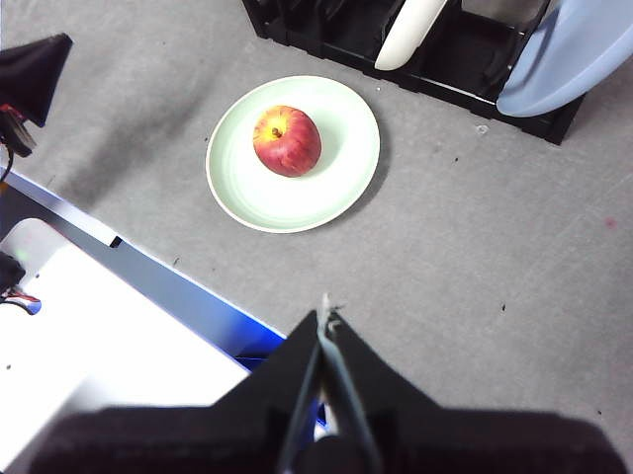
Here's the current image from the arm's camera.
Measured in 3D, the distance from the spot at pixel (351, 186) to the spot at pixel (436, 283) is 138 millimetres.
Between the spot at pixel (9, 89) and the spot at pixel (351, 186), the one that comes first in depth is the spot at pixel (9, 89).
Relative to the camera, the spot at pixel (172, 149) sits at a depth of 558 millimetres.
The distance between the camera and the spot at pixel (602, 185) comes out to 445 millimetres.
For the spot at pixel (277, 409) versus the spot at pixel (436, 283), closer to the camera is the spot at pixel (277, 409).
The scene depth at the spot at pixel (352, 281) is 458 millimetres.
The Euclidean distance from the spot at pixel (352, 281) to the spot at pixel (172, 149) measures 286 millimetres.
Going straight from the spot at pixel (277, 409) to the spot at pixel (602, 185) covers 478 millimetres.
